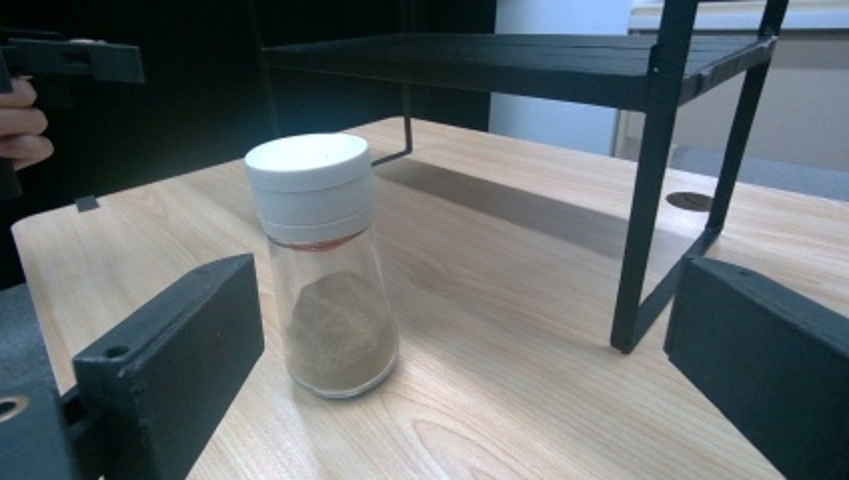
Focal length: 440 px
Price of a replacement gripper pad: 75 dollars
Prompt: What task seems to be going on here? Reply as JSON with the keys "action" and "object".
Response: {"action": "reaching to grasp", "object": "clear shaker with a white lid"}

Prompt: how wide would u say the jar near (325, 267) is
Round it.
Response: 2 inches.

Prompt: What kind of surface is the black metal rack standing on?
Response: It is standing on a light wood-grain tabletop.

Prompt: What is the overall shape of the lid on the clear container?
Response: Round, like a short cylinder

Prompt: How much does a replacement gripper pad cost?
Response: A replacement gripper pad costs 75 dollars.

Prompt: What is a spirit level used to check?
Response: A spirit level is used to check whether a surface is perfectly horizontal or vertical.

